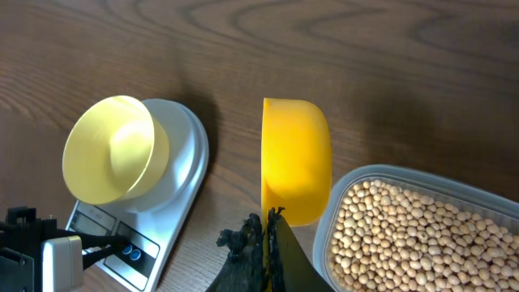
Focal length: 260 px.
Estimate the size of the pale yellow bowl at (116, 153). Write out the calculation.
Real span: about 11.7 cm
Opposite edges: (69, 190), (155, 119)
Span in pixels = sqrt((155 - 69)^2 + (190 - 119)^2) = 112 px
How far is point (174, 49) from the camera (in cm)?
40.1
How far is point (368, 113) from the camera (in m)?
0.29
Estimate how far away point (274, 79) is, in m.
0.34
